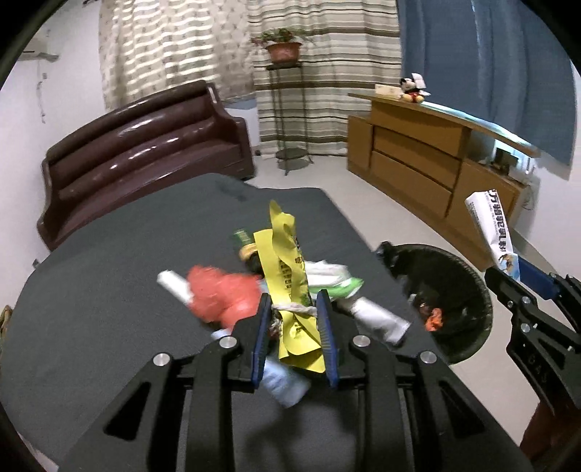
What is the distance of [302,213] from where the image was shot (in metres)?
0.309

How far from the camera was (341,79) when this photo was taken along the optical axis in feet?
4.666

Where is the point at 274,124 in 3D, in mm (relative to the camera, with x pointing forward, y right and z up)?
(1833, -180, 1109)

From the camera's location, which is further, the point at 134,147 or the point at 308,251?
the point at 134,147

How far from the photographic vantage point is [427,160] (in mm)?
926

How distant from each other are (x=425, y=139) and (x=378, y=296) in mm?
1026

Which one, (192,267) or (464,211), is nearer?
(192,267)

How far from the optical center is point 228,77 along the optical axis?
1.566 meters

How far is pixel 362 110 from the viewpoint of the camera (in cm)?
155.0

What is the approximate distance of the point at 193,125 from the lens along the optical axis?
5.326 feet

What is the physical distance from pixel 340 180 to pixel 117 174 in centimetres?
180.2

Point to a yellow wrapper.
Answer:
(285, 268)

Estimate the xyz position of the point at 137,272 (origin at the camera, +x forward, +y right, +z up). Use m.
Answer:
(0.243, -0.209, -0.036)

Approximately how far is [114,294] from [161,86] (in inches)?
82.30

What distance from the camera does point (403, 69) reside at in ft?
3.558

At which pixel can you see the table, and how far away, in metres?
[109, 290], 0.219 metres

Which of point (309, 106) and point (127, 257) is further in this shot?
point (309, 106)

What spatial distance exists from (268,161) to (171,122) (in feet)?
3.275

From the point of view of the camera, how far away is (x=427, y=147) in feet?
2.901
